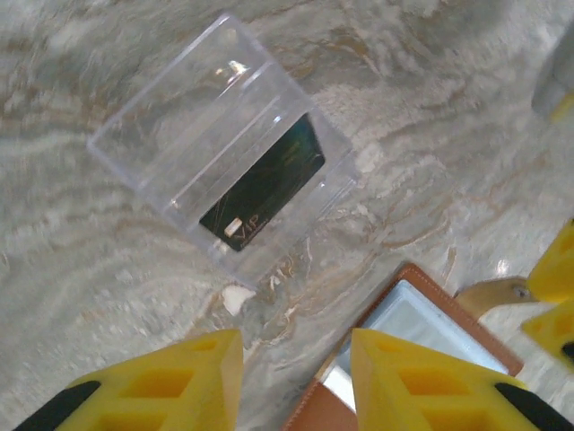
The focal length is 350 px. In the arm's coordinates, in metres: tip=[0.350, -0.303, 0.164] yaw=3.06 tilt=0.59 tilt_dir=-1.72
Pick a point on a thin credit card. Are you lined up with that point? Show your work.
Thin credit card: at (290, 163)
Spot straight below the gripper: (287, 299)
Offset right in the image: about 0.001 m
Offset up in the image: about 0.082 m
Image right, in the arm's axes = (cos(yaw), sin(yaw)) = (cos(3.06), sin(3.06)) = (-0.997, 0.082)
Image up, in the arm's axes = (-sin(yaw), cos(yaw)) = (-0.082, -0.997)
Move = offset right * image right + offset up * image up = 0.001 * (-0.997, 0.082) + 0.082 * (-0.082, -0.997) = (-0.008, -0.082) m
Goal = tip + move = (0.350, -0.303) + (-0.008, -0.082) = (0.342, -0.385) m
Distance to move = sqrt((-0.008)^2 + (-0.082)^2) = 0.082 m
Lined up (within 0.02 m)? 0.082 >= 0.02, so no
